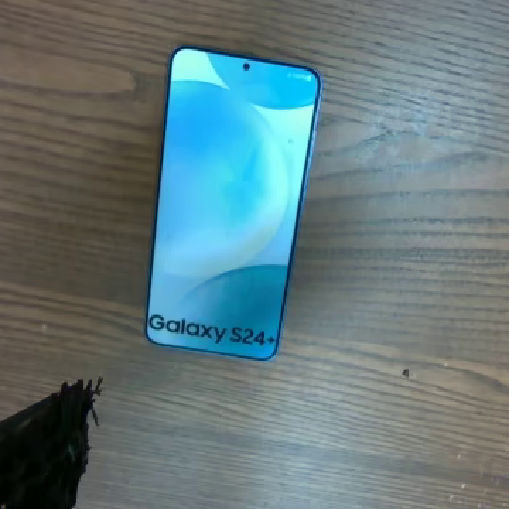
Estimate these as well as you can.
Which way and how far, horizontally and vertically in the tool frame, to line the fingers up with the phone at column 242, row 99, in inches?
1.3 inches left, 1.6 inches up

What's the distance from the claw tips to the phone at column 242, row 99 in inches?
~6.8 inches

